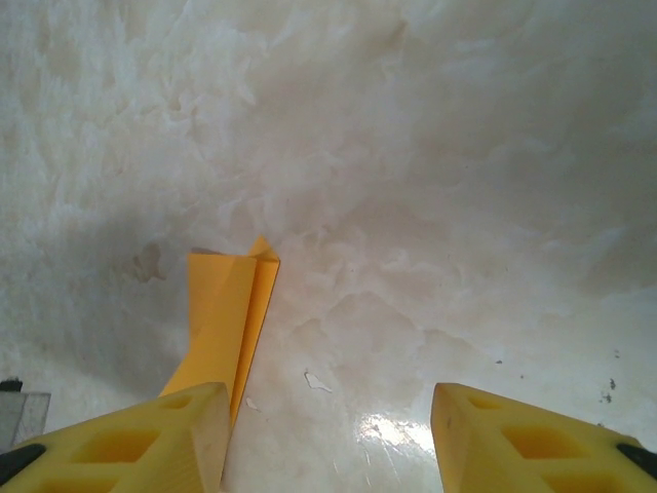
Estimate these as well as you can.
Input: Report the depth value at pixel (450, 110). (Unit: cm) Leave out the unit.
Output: 14
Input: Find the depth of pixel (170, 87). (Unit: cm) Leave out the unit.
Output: 25
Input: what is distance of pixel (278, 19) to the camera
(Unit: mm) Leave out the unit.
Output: 193
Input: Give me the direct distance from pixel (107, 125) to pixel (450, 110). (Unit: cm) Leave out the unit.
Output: 28
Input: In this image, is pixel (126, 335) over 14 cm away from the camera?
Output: yes
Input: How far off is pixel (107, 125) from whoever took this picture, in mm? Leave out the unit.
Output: 311
